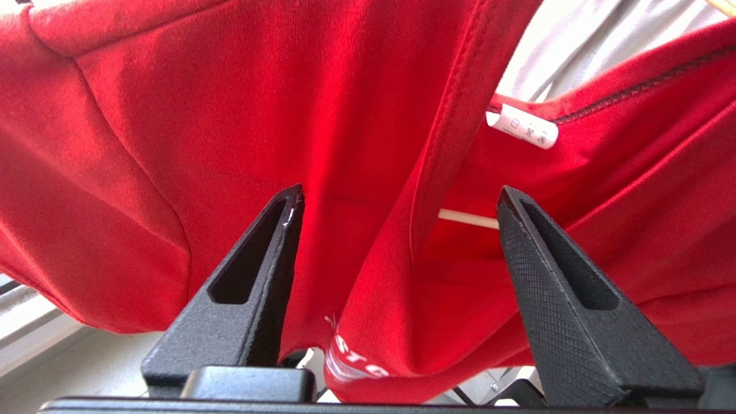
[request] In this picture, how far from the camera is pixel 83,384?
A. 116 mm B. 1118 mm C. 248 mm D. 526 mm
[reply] B
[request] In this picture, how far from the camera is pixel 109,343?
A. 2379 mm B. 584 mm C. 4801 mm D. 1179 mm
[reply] D
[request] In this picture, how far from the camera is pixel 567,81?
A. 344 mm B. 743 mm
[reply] B
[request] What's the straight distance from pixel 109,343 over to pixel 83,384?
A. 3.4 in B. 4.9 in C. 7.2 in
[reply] B
